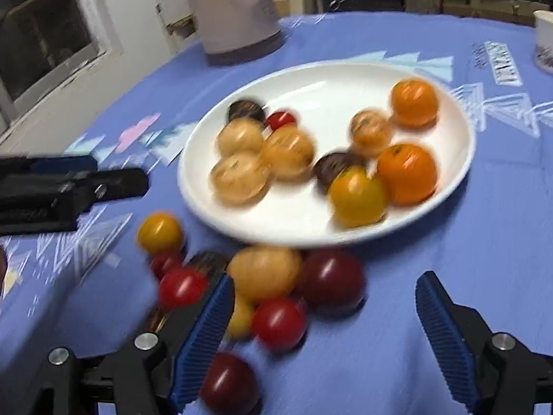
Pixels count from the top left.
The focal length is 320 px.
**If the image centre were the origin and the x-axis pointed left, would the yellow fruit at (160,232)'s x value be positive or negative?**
positive

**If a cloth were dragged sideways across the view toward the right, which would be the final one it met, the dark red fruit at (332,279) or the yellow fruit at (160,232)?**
the dark red fruit

